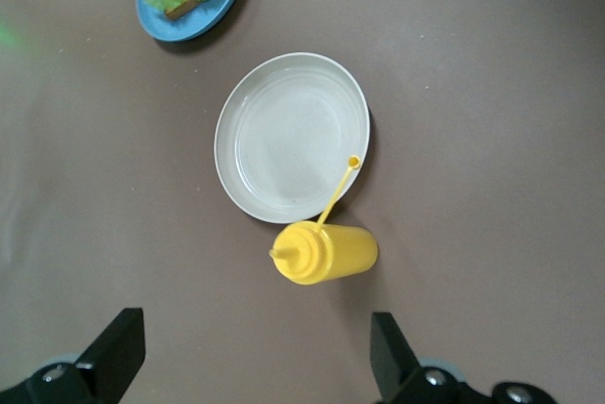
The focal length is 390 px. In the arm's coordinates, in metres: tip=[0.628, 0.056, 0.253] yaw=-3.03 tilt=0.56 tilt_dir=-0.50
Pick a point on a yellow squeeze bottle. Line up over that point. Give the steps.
Yellow squeeze bottle: pixel (314, 252)
Where the gripper would land: (390, 280)
Offset right in the image ≈ -0.021 m
Offset up in the image ≈ 0.029 m
Image right, in the arm's axes = (cos(yaw), sin(yaw)) = (cos(-3.03), sin(-3.03)) = (-0.994, -0.111)
Image up, in the arm's axes = (-sin(yaw), cos(yaw)) = (0.111, -0.994)
Move = offset right × image right + offset up × image up = -0.021 × (-0.994, -0.111) + 0.029 × (0.111, -0.994) = (0.024, -0.026) m
Goal = tip + move = (0.628, 0.056) + (0.024, -0.026) = (0.652, 0.030) m
Length of the move = √(0.024² + (-0.026)²) = 0.035 m
Already lined up (within 0.02 m)? 0.035 ≥ 0.02, so no
